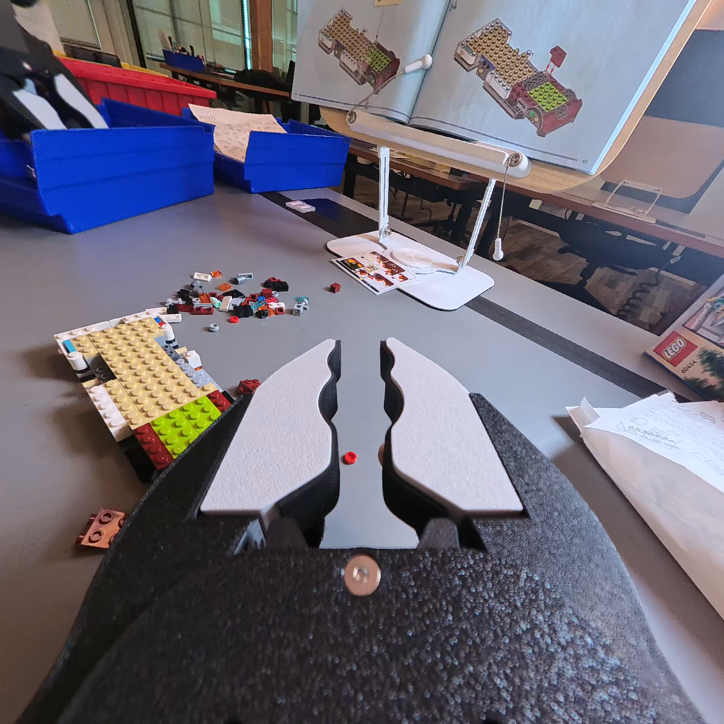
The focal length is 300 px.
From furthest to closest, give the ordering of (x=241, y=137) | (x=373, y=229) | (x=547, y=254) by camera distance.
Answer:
1. (x=547, y=254)
2. (x=241, y=137)
3. (x=373, y=229)

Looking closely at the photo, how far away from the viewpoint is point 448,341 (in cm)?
32.4

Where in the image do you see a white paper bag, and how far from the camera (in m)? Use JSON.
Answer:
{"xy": [666, 450], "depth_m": 0.187}

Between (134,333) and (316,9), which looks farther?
(316,9)

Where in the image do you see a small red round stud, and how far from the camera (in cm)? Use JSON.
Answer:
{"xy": [350, 457], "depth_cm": 19.9}

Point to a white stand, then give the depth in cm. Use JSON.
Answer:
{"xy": [431, 270], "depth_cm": 44.1}

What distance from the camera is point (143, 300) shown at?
0.945ft

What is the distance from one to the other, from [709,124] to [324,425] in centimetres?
170.3

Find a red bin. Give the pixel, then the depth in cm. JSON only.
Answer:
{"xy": [137, 84], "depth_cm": 60.3}

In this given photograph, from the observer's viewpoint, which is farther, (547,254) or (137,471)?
(547,254)

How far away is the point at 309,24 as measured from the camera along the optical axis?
1.154 feet

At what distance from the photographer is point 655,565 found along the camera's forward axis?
181 millimetres

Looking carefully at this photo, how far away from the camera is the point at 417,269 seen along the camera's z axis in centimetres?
43.7

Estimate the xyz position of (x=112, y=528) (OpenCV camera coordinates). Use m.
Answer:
(-0.119, 0.079, 0.144)

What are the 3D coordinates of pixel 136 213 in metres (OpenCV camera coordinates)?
(-0.315, -0.208, 0.424)

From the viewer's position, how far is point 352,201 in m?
0.674

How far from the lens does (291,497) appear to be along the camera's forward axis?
0.215 ft

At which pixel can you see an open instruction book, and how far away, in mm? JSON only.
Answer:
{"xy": [450, 70], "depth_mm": 292}

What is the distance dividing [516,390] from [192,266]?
14.60 inches

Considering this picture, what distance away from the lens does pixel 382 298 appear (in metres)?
0.371

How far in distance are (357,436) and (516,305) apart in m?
0.325

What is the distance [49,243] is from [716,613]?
625 mm

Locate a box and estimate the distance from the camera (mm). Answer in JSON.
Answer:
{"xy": [689, 356], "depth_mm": 335}
